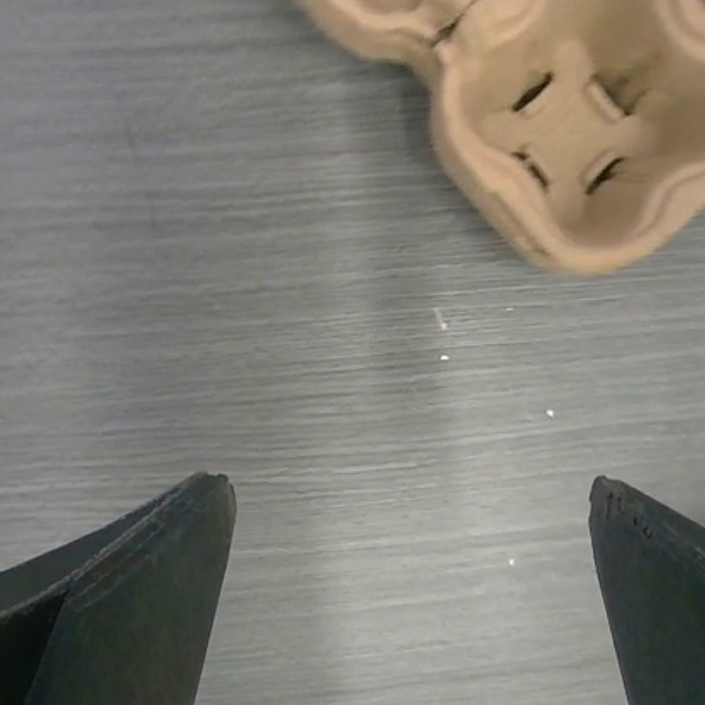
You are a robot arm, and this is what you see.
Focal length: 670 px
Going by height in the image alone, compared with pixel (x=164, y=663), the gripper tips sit higher.
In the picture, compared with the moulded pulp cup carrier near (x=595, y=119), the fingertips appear lower.
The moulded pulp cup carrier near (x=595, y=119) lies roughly 8 in from the fingertips.
